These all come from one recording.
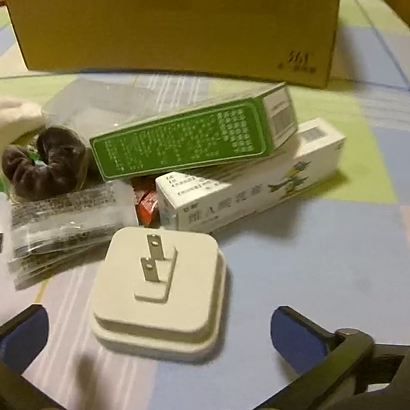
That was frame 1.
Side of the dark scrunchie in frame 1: left.
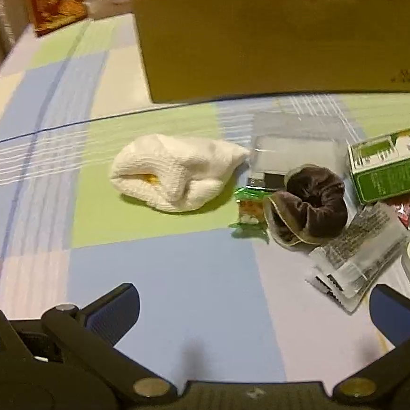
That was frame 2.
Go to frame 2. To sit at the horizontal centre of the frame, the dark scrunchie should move left.
